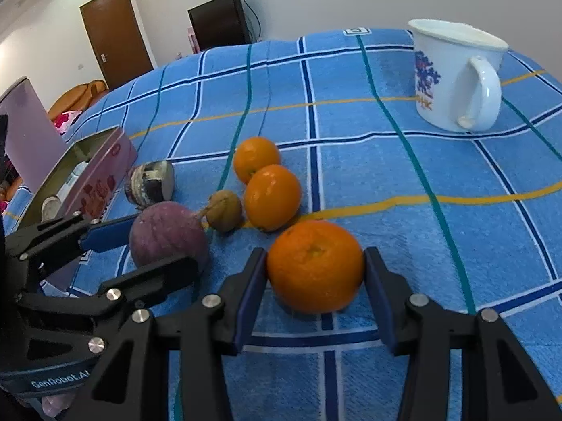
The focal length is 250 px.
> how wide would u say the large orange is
4.4 cm
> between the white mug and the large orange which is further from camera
the white mug
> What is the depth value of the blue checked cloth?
17.2 cm
